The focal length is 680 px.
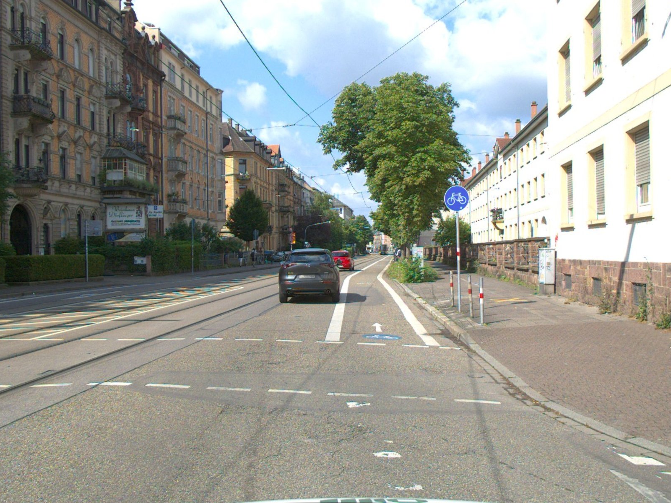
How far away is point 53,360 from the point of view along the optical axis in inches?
384

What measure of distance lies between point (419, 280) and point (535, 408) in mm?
23537

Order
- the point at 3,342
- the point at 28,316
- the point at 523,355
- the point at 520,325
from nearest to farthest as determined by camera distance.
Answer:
the point at 523,355
the point at 3,342
the point at 520,325
the point at 28,316

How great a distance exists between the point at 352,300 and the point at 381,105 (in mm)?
19914

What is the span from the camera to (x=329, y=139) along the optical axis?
46.3m

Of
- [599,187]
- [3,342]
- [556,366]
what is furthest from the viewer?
[599,187]

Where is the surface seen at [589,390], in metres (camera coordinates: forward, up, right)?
(7.53, -1.47, 2.82)

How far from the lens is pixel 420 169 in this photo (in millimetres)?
36076

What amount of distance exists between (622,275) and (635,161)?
7.27ft

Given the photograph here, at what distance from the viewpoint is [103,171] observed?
4945 centimetres

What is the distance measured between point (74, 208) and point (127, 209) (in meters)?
5.05

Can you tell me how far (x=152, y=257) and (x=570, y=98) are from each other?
102 feet

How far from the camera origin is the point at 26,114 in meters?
38.0

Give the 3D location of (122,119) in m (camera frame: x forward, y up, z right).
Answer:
(53.17, 9.88, -16.70)

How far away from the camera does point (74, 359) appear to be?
31.6ft

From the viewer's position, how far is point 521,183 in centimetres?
5755

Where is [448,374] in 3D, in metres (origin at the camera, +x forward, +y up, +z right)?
(8.58, -1.49, 1.44)

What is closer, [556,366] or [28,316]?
[556,366]

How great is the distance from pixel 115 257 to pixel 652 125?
36.5m

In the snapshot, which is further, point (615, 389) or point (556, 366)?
point (556, 366)

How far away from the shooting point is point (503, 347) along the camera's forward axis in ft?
35.1

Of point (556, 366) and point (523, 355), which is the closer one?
point (556, 366)

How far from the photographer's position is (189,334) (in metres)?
12.4
